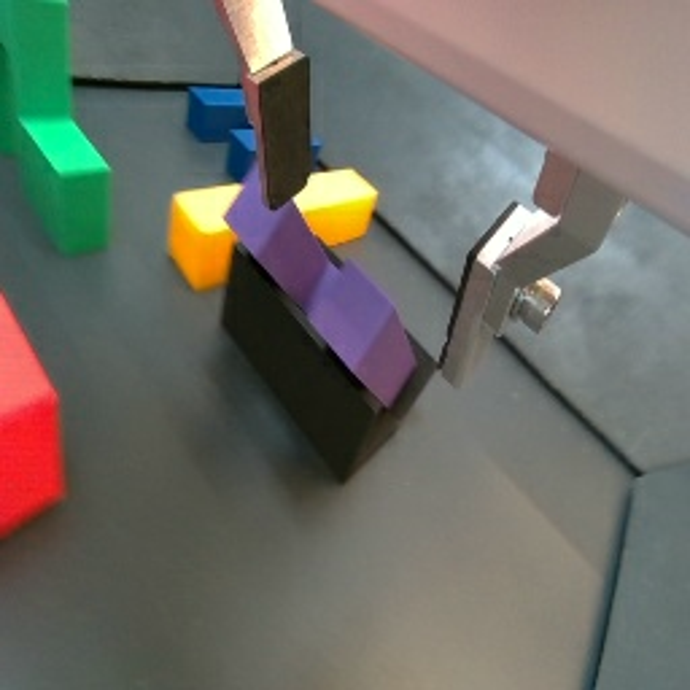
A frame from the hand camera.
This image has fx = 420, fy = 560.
Q: Tell me the distance between the camera and the fixture near 305,386. [millimetres]
A: 245
Q: Let me check the distance from the fixture near 305,386 to the purple block near 338,305. [millimetres]
A: 59
Q: How far does the camera sit from the surface at 343,583? [millimetres]
A: 210
Q: Which is closer to where the photo was taken from, the surface at 287,543 or the surface at 529,392?
A: surface at 287,543
Q: I'd like the distance from the camera to the purple block near 338,305. [millimetres]
A: 199
Q: Find the depth of the surface at 243,499. [millimetres]
A: 218
Q: distance between the surface at 287,543 and the surface at 308,413? [millimetres]
A: 59
Q: Let me know the depth of the surface at 308,413. [millimetres]
A: 250
